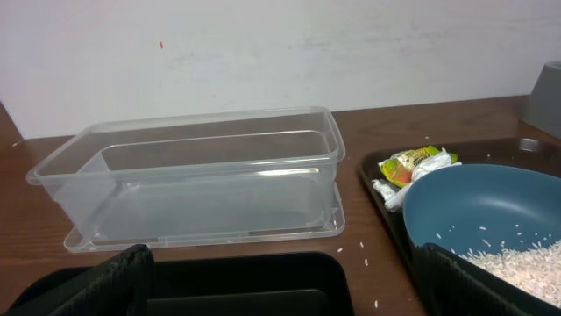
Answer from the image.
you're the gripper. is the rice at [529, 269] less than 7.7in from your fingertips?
No

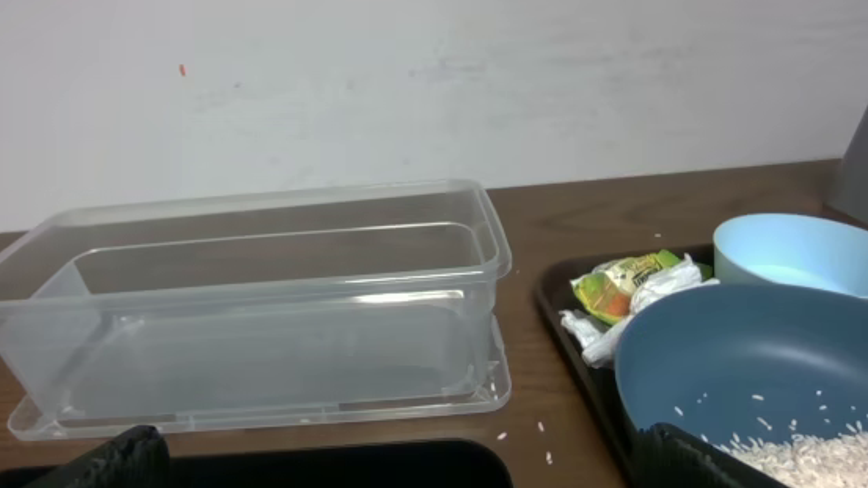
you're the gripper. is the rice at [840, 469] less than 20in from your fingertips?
Yes

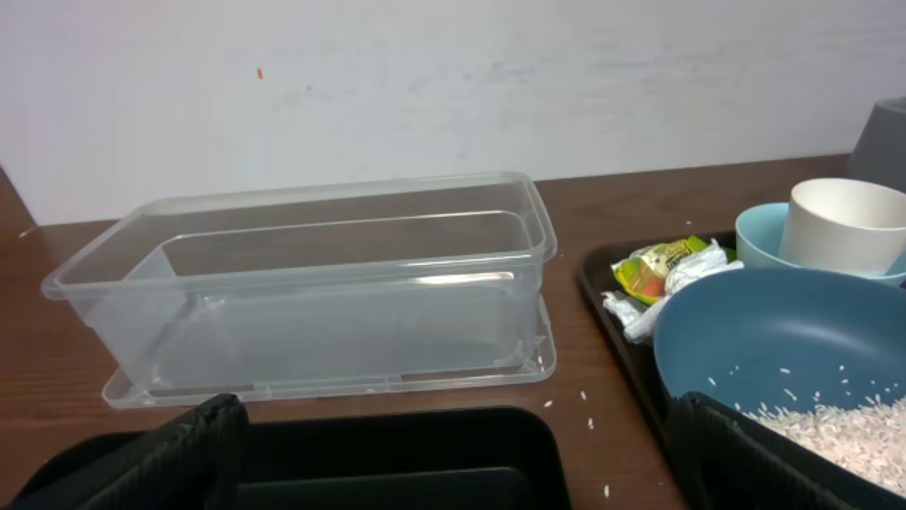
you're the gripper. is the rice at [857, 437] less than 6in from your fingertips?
No

